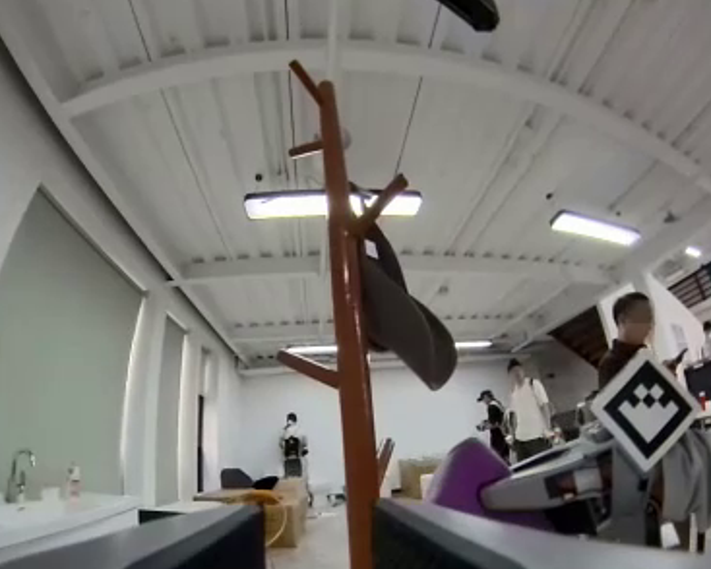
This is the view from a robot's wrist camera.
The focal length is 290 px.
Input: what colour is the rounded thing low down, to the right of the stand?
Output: it's purple.
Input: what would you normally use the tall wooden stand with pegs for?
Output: it's normally used for hanging up things like coats, hats and bags.
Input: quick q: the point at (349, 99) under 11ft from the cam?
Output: yes
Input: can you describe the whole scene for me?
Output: it's a big indoor room with a white beamed ceiling and long bright lights, seen from low down. a stand with pegs is right in front with something dark hanging from it, and there's a sink counter on the left. a few people are standing around further back and on the right.
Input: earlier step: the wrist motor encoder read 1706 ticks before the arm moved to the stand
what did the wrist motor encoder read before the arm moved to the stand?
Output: it read 1706 ticks.
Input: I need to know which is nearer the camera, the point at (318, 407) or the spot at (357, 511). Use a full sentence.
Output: Checking the point at (318, 407) against the spot at (357, 511), the one with less depth is the spot at (357, 511).
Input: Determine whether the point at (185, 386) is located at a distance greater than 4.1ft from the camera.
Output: yes
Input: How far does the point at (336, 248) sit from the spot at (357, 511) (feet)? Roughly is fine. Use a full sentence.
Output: Measured point to point, the spot at (357, 511) and the point at (336, 248) are 1ft apart.
